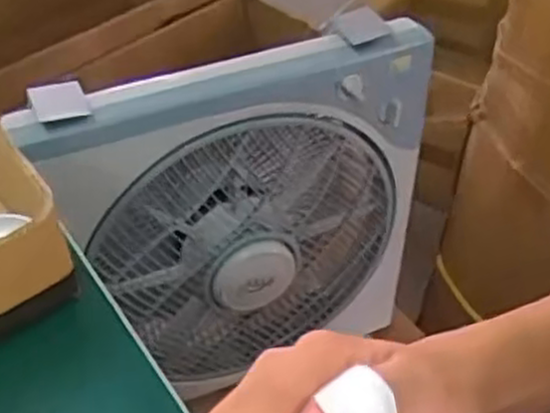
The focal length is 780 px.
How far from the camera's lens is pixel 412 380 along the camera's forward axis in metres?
0.278

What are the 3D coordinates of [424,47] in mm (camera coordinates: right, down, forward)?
(129, -138, 687)

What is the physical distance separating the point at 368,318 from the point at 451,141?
0.576m

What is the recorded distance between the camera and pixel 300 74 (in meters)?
0.640

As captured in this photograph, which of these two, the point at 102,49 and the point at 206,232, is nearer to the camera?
the point at 206,232

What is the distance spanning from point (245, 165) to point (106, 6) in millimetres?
1069

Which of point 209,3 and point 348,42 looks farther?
point 209,3

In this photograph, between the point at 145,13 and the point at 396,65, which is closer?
the point at 396,65

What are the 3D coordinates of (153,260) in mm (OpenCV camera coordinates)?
(-108, 48, 690)

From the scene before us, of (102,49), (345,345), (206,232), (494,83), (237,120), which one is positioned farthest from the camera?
(102,49)

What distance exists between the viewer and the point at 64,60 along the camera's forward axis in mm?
1097

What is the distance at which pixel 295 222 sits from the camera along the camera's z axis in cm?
72.8

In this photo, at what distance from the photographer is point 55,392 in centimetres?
43.7

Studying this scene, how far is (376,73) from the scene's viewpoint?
67.3 centimetres

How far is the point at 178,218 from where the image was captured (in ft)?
2.212

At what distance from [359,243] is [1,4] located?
100.3cm

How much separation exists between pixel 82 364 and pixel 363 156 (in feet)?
1.207

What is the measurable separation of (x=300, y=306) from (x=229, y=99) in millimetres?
288

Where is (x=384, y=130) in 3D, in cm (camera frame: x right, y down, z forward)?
(9.9, -6.9, 71.6)

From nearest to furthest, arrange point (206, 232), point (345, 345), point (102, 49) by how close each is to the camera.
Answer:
point (345, 345) → point (206, 232) → point (102, 49)

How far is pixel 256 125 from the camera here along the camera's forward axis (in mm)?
648

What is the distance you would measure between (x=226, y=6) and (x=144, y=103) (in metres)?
0.670

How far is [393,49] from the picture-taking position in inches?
26.38
